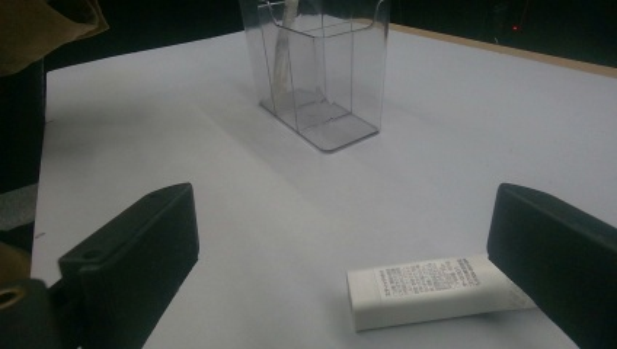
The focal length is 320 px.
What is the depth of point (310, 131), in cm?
25.0
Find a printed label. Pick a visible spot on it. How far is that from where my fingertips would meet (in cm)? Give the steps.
Where the fingertips would meet: pixel (333, 198), depth ≈ 11.2 cm
Printed label: pixel (428, 287), depth ≈ 12.8 cm
Ahead = object depth − fingertip depth = 12.8 − 11.2 = 1.6 cm
Right of the fingertips ≈ 4.0 cm
Down from the fingertips ≈ 3.7 cm
Distance = √(ahead² + right² + down²) = √(1.6² + 4.0² + 3.7²) = 5.7 cm
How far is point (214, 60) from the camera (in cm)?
45.9
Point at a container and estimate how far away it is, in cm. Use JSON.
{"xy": [320, 74], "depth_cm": 20.9}
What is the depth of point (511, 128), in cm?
26.0
